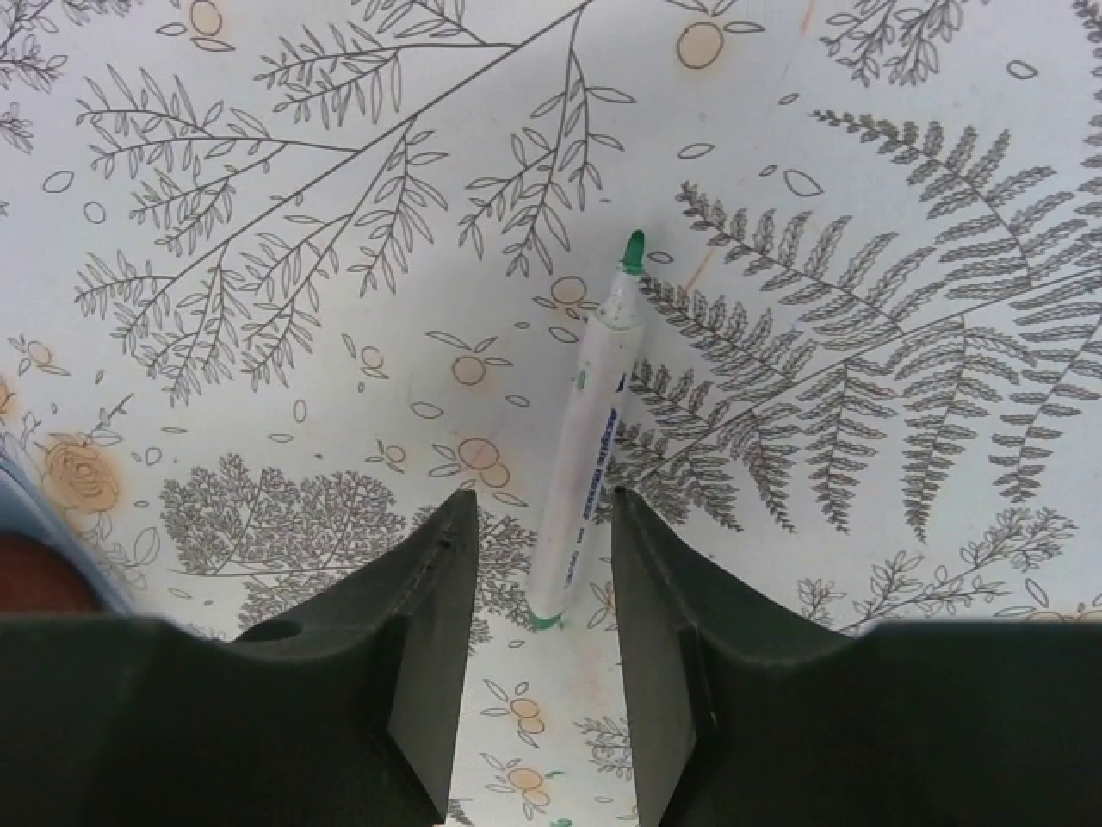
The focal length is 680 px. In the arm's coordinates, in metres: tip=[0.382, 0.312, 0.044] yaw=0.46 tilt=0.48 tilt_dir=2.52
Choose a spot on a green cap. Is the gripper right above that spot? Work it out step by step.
Green cap: at (637, 245)
Spot straight below the gripper: (573, 448)
Gap right in the image ≈ 0.014 m
Gap up in the image ≈ 0.053 m
Image right, in the arm's axes = (cos(yaw), sin(yaw)) = (cos(0.46), sin(0.46)) = (0.896, 0.444)
Image up, in the arm's axes = (-sin(yaw), cos(yaw)) = (-0.444, 0.896)
Move = gap right × image right + gap up × image up = 0.014 × (0.896, 0.444) + 0.053 × (-0.444, 0.896) = (-0.011, 0.054) m
Goal = tip + move = (0.382, 0.312) + (-0.011, 0.054) = (0.371, 0.366) m
Length of the move = √((-0.011)² + 0.054²) = 0.055 m
Lined up (within 0.02 m)? 0.055 ≥ 0.02, so no
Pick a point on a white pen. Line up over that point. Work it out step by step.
White pen: at (613, 331)
Spot straight below the gripper: (573, 448)
Gap right in the image ≈ 0.009 m
Gap up in the image ≈ 0.032 m
Image right, in the arm's axes = (cos(yaw), sin(yaw)) = (cos(0.46), sin(0.46)) = (0.896, 0.444)
Image up, in the arm's axes = (-sin(yaw), cos(yaw)) = (-0.444, 0.896)
Move = gap right × image right + gap up × image up = 0.009 × (0.896, 0.444) + 0.032 × (-0.444, 0.896) = (-0.006, 0.033) m
Goal = tip + move = (0.382, 0.312) + (-0.006, 0.033) = (0.376, 0.345) m
Length of the move = √((-0.006)² + 0.033²) = 0.034 m
Lined up before moving (within 0.02 m)? 0.034 ≥ 0.02, so no
